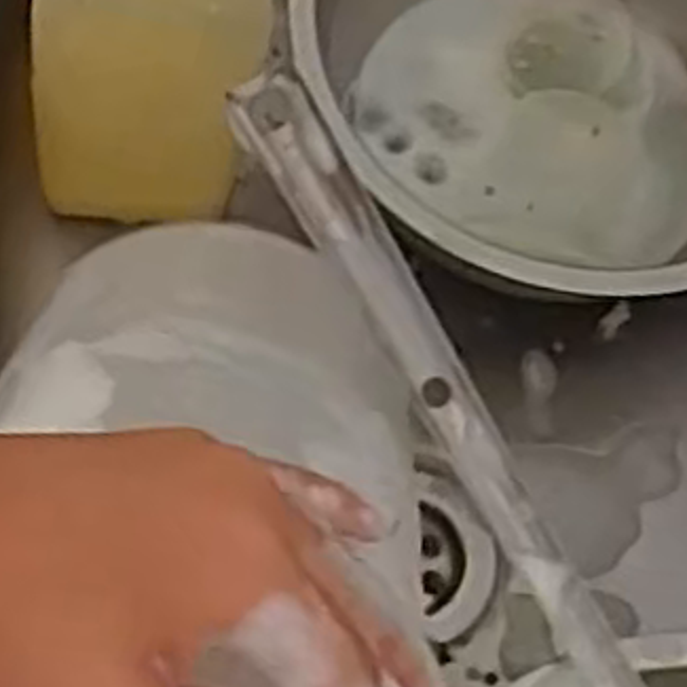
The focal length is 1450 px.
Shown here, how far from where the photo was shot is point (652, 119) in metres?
0.614

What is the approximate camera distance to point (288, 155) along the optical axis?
1.405 ft

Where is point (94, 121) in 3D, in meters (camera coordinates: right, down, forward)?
(-0.089, -0.080, 0.510)

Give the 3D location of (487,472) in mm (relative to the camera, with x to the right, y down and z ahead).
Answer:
(42, 38, 439)

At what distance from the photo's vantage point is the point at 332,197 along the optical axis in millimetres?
434

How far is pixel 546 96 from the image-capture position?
1.924 feet

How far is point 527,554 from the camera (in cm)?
44.2

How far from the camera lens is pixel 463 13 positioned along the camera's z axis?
618 mm

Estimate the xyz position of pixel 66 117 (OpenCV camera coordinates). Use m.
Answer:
(-0.099, -0.081, 0.508)

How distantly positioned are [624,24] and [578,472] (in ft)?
0.622

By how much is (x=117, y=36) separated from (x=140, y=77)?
1.01 inches

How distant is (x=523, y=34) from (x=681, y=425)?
17.5 cm

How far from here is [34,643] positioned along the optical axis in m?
0.265

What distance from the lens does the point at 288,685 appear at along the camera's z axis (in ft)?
0.917

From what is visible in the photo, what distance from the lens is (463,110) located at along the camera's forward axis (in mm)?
601
